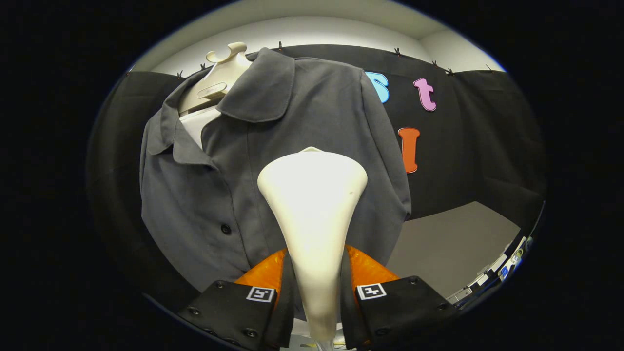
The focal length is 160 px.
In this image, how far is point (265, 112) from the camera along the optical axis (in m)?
0.14

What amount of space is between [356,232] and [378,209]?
42 mm

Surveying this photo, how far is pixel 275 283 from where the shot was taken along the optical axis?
70 millimetres

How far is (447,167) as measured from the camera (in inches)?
36.57

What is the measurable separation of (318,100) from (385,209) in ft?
0.51

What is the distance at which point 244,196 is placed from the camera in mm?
152

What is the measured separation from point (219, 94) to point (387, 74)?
3.421 ft

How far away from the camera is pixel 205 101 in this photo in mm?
145

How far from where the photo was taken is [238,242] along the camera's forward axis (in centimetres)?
15.1

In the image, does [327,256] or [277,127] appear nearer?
[327,256]

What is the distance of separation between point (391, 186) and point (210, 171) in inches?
7.75

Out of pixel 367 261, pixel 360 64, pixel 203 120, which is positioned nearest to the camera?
pixel 367 261

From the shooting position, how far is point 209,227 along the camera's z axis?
149mm

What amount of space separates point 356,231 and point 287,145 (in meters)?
0.14

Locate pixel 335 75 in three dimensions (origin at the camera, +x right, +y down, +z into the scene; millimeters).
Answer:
(23, -143, 151)

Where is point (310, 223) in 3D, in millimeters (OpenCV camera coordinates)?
(-4, 38, 111)

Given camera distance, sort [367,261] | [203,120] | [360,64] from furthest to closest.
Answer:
[360,64] > [203,120] > [367,261]

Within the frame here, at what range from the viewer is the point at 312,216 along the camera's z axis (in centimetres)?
11.2

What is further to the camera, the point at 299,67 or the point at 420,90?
the point at 420,90

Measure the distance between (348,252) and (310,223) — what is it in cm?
4.5

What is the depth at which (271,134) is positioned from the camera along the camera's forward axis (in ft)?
0.49

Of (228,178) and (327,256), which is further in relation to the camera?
(228,178)

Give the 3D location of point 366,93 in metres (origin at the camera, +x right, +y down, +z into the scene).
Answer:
(0.059, -0.114, 0.153)
